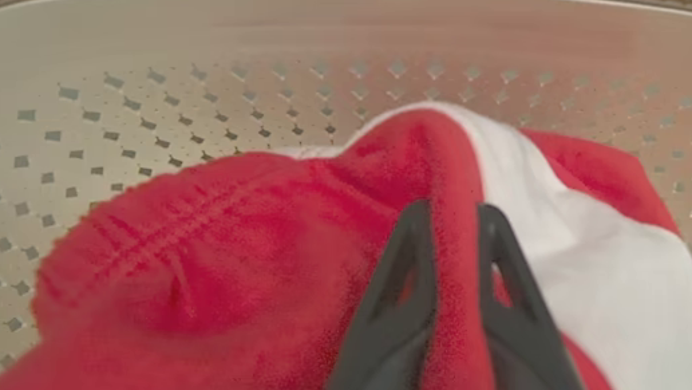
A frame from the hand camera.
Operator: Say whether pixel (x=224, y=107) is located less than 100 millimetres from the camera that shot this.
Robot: No
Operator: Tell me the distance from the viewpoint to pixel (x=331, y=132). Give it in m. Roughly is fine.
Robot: 0.23 metres
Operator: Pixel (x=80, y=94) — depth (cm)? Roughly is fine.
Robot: 21 centimetres
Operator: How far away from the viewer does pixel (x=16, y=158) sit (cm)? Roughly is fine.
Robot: 21 centimetres
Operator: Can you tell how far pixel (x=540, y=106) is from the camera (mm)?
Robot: 212 millimetres
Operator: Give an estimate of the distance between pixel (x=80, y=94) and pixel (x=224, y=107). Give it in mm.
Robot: 41 millimetres
